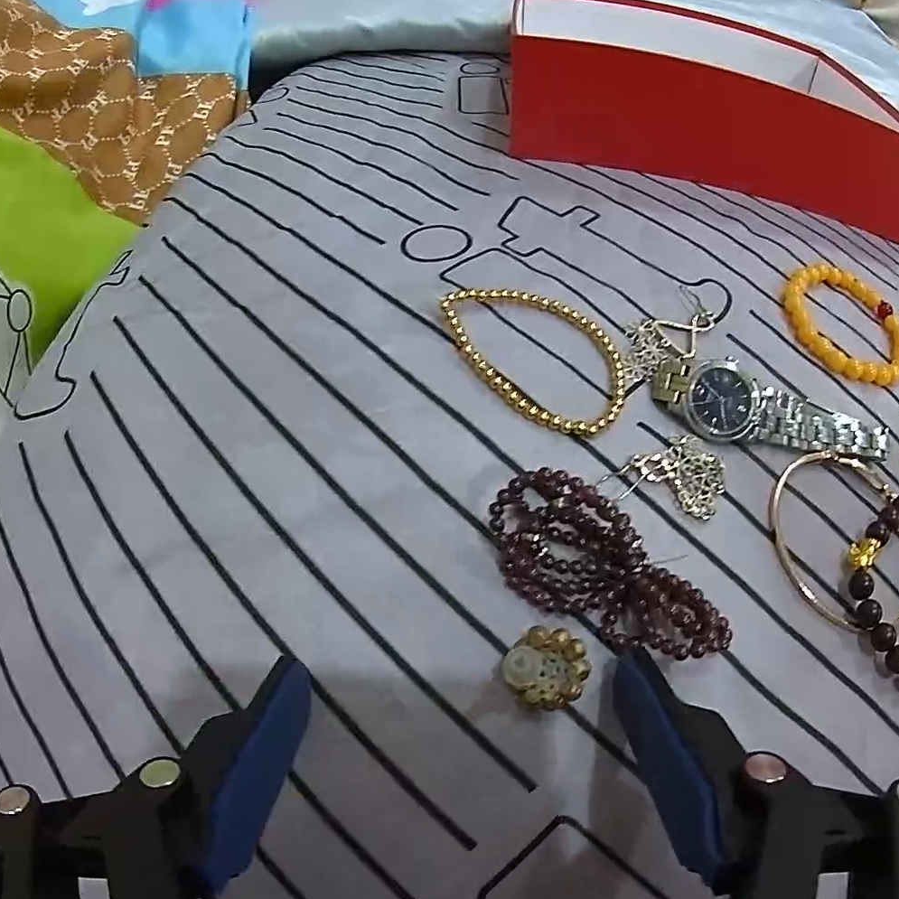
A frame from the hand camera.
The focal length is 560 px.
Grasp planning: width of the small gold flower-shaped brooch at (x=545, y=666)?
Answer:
I'd put it at 0.018 meters.
